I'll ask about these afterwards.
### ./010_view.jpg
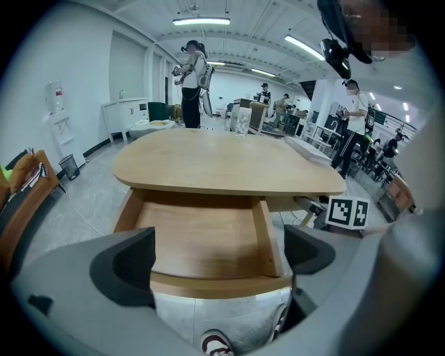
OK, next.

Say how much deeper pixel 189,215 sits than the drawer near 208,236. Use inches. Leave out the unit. 1.4
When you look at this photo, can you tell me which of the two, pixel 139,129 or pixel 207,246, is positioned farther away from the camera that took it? pixel 139,129
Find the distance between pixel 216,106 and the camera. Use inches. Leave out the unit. 193.5
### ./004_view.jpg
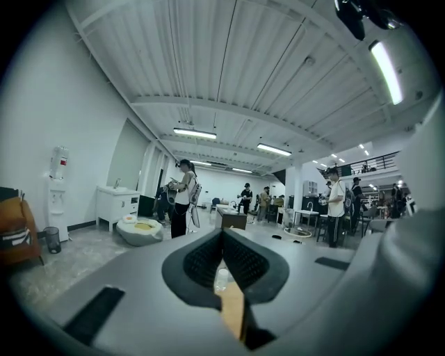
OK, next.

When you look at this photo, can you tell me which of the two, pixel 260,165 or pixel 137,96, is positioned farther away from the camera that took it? pixel 260,165
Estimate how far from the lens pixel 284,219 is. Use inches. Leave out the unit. 138.2
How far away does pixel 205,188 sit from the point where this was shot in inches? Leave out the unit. 202.3
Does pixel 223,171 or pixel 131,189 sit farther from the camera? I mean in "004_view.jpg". pixel 223,171
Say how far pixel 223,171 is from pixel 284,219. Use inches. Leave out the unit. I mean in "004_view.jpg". 138.2
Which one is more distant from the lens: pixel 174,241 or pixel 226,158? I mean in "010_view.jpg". pixel 226,158
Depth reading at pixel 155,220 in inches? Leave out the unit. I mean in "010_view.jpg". 9.3
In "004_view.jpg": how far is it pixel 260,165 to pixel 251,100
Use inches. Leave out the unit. 151.8
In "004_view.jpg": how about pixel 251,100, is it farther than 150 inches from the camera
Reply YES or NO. NO
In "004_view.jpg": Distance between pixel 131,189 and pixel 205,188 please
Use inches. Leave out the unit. 126.4
